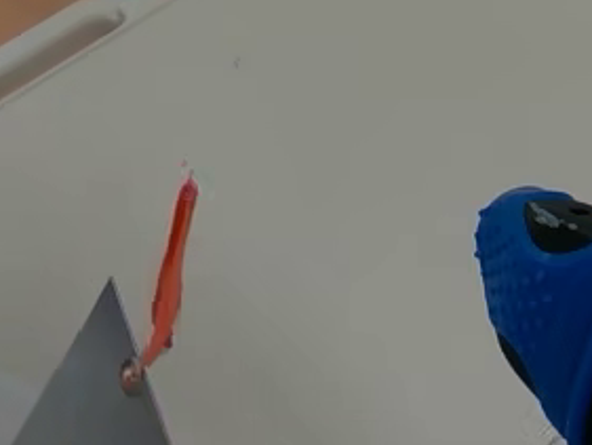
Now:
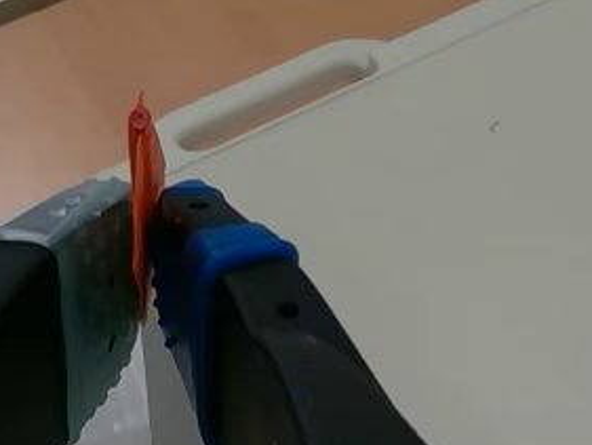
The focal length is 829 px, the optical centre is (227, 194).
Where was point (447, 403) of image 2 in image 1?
[215, 329]
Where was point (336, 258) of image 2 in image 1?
[100, 210]
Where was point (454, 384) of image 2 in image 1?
[220, 311]
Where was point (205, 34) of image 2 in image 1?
out of view
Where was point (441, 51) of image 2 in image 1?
out of view
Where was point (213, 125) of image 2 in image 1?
out of view
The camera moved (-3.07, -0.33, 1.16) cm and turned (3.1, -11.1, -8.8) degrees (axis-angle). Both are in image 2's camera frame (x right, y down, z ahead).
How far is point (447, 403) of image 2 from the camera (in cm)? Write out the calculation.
Same point in image 1: (215, 329)
Lens distortion: small
Corrected for the turn = (215, 329) rotated by (-3.1, 11.1, 8.8) degrees = (353, 387)
Disparity in x = 353 - 447 = -94 px
Pixels from centre = 353 - 227 = 126 px
Depth = (focal length * move right - pixels from centre * move ahead) / disparity = (829 * (-3.07) - 126 * 1.16) / (-94) = (-2545.03 - 146.16) / (-94) = -2691.19 / (-94) = 28.6 cm
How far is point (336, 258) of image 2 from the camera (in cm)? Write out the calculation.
Same point in image 1: (100, 210)
Lens distortion: small
Corrected for the turn = (100, 210) rotated by (-3.1, 11.1, 8.8) degrees = (257, 247)
Disparity in x = 257 - 336 = -79 px
Pixels from centre = 257 - 227 = 30 px
Depth = (focal length * move right - pixels from centre * move ahead) / disparity = (829 * (-3.07) - 30 * 1.16) / (-79) = (-2545.03 - 34.8) / (-79) = -2579.83 / (-79) = 32.7 cm
